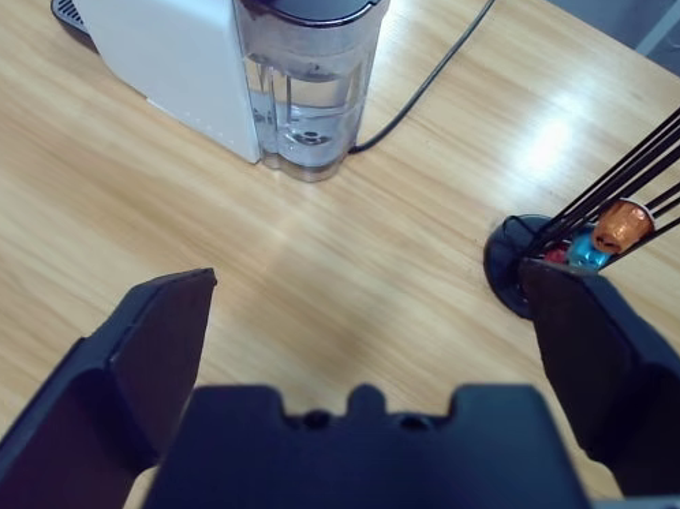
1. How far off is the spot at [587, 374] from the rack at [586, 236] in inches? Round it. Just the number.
9
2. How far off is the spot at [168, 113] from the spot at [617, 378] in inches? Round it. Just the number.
17
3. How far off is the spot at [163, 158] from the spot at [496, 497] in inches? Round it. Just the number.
16
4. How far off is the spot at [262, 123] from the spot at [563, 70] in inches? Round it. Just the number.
15
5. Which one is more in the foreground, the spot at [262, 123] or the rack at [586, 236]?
rack at [586, 236]
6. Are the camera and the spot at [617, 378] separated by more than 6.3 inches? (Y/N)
N.
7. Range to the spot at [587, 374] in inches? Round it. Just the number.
3
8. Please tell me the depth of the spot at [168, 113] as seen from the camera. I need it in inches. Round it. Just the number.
17
